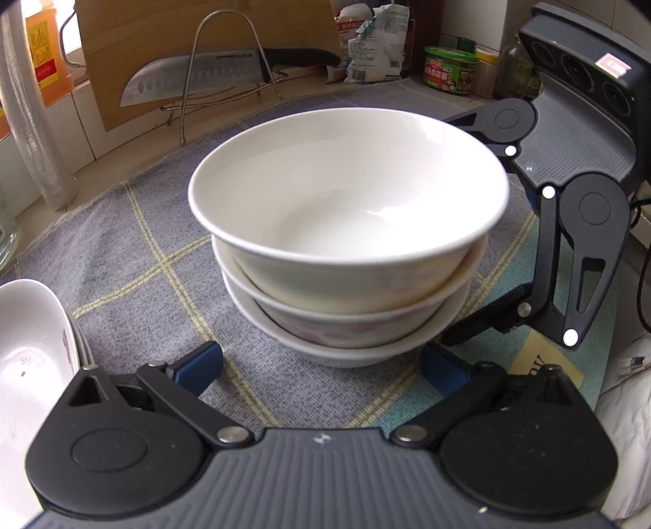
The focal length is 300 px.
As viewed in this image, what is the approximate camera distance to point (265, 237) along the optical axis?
139 millimetres

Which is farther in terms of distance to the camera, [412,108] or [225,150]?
[412,108]

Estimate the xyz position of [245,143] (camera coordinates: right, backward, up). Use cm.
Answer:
(-3.5, -12.6, 5.9)

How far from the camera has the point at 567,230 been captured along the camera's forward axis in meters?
0.107

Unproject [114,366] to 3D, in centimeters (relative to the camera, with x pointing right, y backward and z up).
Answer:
(-11.7, -13.6, -5.3)

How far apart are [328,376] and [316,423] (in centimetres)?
2.5

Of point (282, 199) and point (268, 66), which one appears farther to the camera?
point (268, 66)

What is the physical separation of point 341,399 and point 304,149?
122 mm

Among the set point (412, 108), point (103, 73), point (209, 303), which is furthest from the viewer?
point (412, 108)

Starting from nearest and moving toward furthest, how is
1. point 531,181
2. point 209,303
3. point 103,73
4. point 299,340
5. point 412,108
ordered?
point 299,340
point 531,181
point 209,303
point 103,73
point 412,108

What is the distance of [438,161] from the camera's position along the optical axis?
0.120 m

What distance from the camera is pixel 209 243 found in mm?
199

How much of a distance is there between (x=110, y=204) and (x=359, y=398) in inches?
10.53

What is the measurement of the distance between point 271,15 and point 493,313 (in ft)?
1.365

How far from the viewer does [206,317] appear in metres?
0.163

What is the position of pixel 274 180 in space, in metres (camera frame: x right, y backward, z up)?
(-0.023, -0.140, 0.044)

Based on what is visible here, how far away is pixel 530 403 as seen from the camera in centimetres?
6.1

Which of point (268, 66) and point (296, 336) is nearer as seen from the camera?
point (296, 336)

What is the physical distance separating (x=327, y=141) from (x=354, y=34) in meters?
0.460

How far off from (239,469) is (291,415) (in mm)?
91

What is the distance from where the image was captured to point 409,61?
458 millimetres

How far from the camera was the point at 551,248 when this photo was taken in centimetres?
11.2

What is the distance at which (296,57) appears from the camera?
12.60 inches
